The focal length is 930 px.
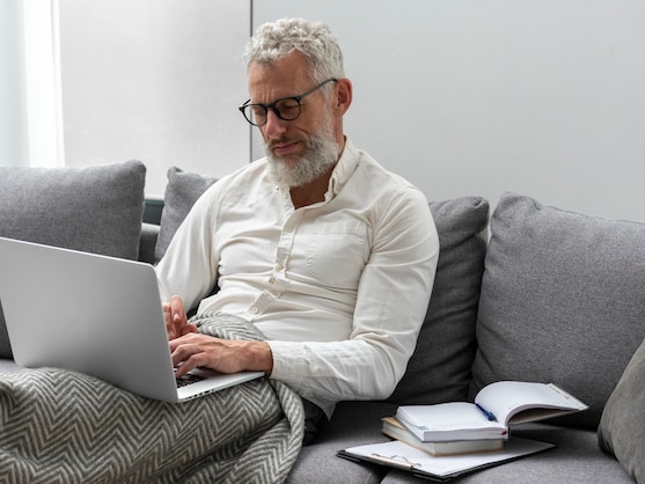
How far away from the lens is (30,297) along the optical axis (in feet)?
5.34

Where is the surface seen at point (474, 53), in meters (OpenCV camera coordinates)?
(0.41, -0.51, 2.52)

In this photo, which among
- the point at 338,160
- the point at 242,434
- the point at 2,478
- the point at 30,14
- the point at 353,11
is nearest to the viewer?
the point at 2,478

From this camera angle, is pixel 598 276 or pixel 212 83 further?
pixel 212 83

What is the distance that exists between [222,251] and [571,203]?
933 mm

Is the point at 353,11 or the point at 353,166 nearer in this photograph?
the point at 353,166

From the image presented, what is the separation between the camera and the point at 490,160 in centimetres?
253

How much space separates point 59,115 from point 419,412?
2.00 m

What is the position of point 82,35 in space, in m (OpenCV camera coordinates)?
(-0.81, -0.70, 3.14)

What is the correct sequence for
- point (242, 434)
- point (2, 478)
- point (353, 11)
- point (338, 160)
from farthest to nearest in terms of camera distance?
1. point (353, 11)
2. point (338, 160)
3. point (242, 434)
4. point (2, 478)

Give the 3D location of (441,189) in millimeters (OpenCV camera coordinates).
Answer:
(332, -147, 2598)

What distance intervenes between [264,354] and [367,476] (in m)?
0.30

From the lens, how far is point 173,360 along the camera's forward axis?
5.46 feet

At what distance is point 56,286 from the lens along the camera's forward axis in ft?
5.13

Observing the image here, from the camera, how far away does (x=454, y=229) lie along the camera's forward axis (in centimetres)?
211

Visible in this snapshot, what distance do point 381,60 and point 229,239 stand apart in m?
0.81

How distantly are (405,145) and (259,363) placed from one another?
1.08m

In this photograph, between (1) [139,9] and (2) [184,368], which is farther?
(1) [139,9]

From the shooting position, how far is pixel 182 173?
245 cm

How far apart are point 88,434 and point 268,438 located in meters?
0.32

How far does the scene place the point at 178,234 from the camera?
2232mm

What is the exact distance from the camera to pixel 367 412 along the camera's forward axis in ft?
6.58

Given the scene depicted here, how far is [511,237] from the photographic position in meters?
2.04
